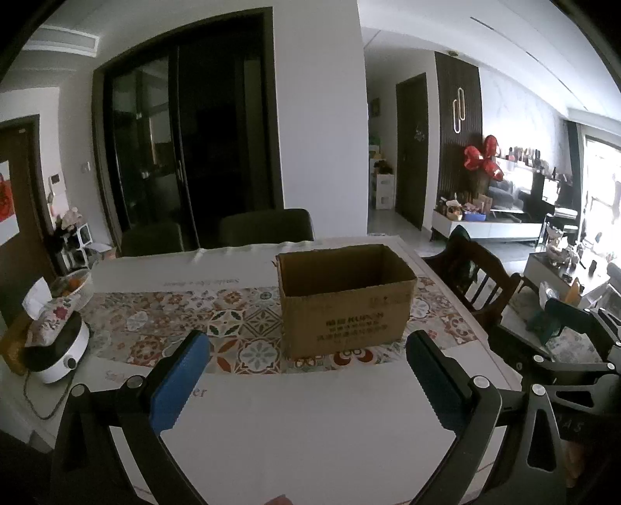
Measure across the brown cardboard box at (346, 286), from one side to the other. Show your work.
Actual size ≈ 20.0 cm
Opposite edges: (342, 247), (353, 348)
Size in pixels = √((353 − 342)² + (348 − 247)²) = 102 px
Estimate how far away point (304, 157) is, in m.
1.43
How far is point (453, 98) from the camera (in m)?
1.76
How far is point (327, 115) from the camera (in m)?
1.31
